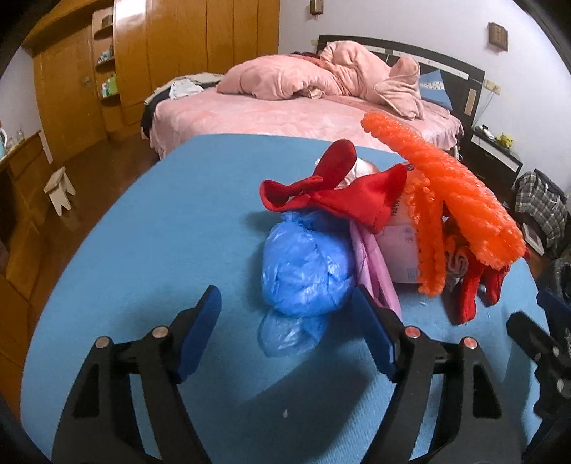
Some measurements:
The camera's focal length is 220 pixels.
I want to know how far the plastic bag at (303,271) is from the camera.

roughly 118 mm

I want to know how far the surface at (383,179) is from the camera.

roughly 119 mm

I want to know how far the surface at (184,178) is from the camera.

roughly 255 mm

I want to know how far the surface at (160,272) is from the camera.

roughly 157 mm

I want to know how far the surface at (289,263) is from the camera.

roughly 122 mm

